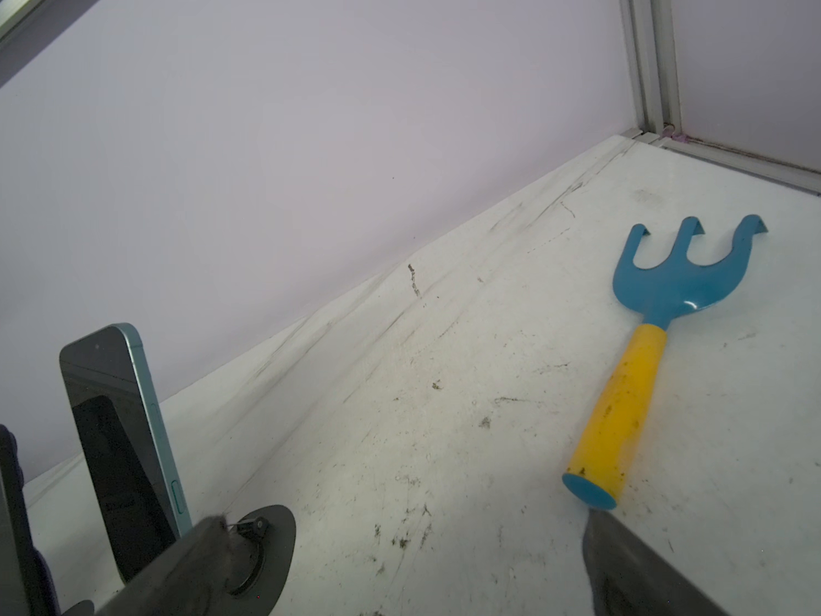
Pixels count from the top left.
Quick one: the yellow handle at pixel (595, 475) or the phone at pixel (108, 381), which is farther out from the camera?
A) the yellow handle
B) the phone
B
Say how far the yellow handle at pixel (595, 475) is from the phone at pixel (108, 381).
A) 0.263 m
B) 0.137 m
A
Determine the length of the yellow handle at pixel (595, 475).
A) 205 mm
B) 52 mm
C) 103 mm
C
